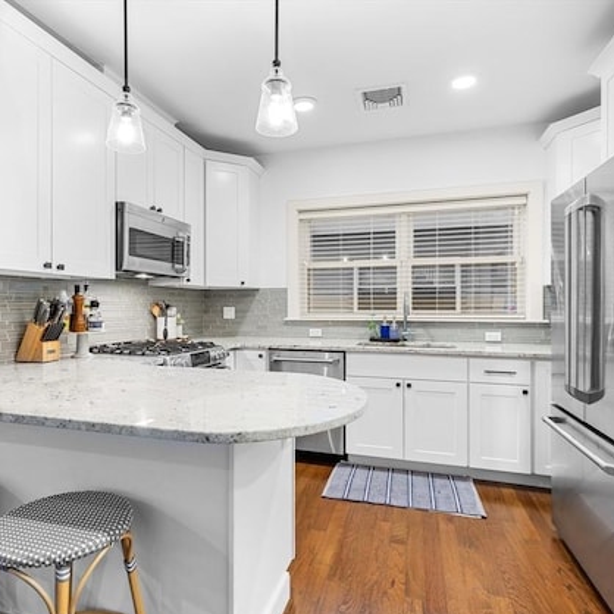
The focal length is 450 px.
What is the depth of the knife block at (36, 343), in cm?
228.5
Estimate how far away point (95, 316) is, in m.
2.754
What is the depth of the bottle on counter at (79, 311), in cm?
262.1
